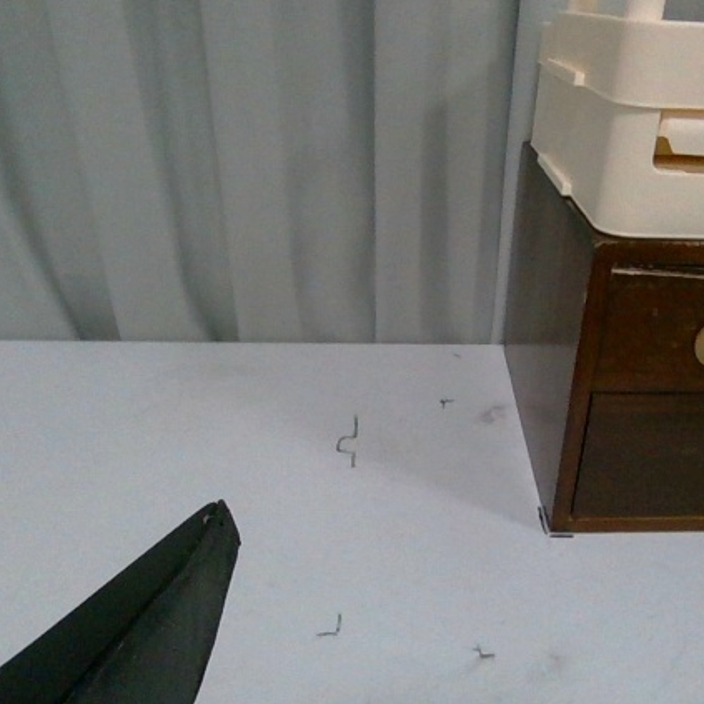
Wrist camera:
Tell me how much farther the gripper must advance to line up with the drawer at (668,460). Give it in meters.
Approx. 0.268 meters

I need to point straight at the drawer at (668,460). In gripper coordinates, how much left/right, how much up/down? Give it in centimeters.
Right: 14.5 centimeters and down: 19.7 centimeters

